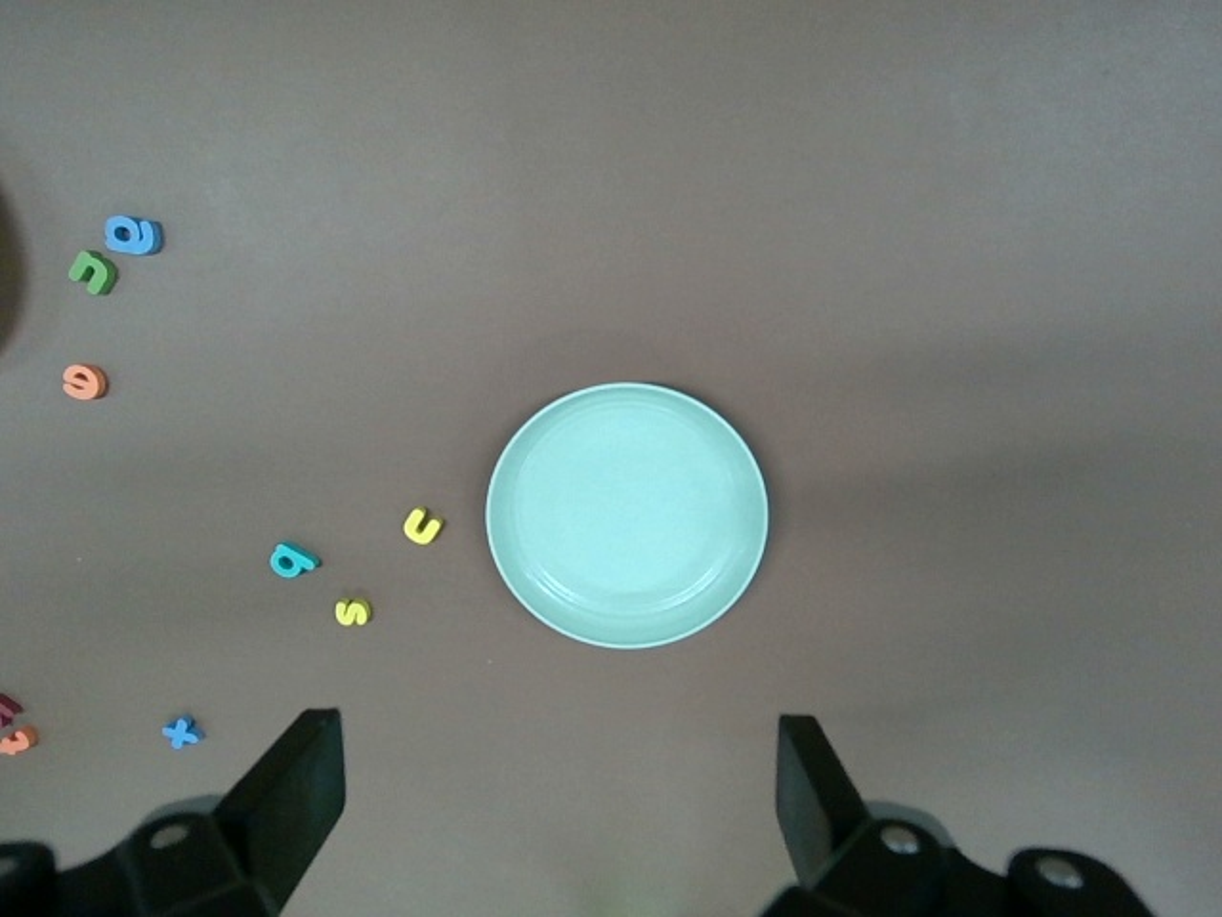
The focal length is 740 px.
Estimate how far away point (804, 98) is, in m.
0.462
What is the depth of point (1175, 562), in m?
0.535
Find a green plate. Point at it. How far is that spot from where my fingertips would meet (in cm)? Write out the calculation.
Where the fingertips would meet: pixel (567, 730), depth ≈ 16.4 cm
Green plate: pixel (629, 516), depth ≈ 54.1 cm
Forward = object depth - fingertip depth = 54.1 - 16.4 = 37.7 cm
Right of the fingertips ≈ 2.1 cm
Down from the fingertips ≈ -1.9 cm
Straight-line distance = √(forward² + right² + down²) = √(37.7² + 2.1² + (-1.9)²) = 37.8 cm
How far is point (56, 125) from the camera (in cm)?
48.6
